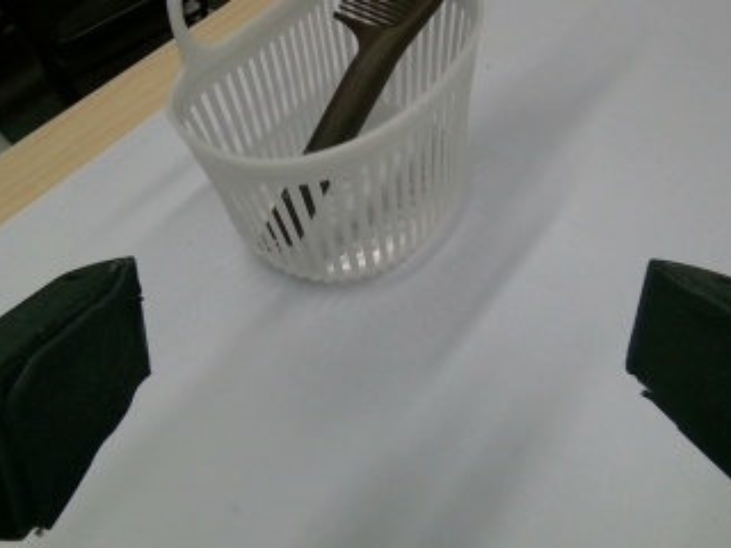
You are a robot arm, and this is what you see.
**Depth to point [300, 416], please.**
208 mm

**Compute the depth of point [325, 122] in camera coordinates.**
220 mm

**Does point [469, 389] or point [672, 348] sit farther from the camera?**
point [469, 389]

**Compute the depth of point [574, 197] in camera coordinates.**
259 mm

